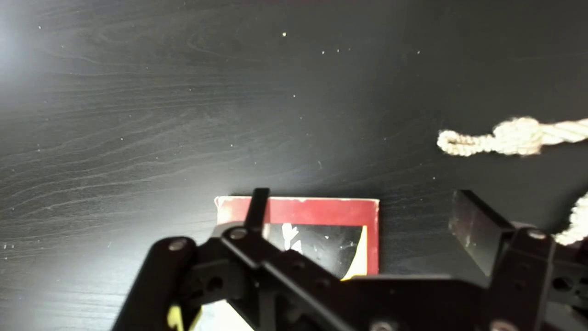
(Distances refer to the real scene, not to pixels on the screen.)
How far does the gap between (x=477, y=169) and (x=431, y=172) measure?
0.092 ft

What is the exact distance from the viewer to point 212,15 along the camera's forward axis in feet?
0.843

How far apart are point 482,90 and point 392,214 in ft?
0.321

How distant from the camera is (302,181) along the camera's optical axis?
0.235 metres

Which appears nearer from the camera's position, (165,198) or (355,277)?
(355,277)

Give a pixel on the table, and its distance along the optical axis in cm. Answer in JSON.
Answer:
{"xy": [138, 114], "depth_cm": 26.3}

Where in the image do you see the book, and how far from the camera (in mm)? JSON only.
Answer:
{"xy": [321, 212], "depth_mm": 228}

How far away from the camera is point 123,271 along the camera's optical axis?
0.256 m

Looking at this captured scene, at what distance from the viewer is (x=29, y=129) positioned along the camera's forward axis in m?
0.282

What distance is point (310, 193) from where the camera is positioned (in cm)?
23.3

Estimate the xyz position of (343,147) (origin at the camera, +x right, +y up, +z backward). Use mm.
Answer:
(32, 13, -231)

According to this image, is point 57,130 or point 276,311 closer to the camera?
point 276,311

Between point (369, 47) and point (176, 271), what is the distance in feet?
0.643

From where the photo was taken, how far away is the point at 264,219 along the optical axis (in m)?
0.131

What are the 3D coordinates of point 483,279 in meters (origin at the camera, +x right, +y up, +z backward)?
(0.115, -0.070, -0.208)

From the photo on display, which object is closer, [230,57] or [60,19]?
[230,57]

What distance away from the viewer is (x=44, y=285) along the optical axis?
0.880 ft

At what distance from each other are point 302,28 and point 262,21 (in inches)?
1.25

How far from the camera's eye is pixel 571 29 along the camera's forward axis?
208 millimetres
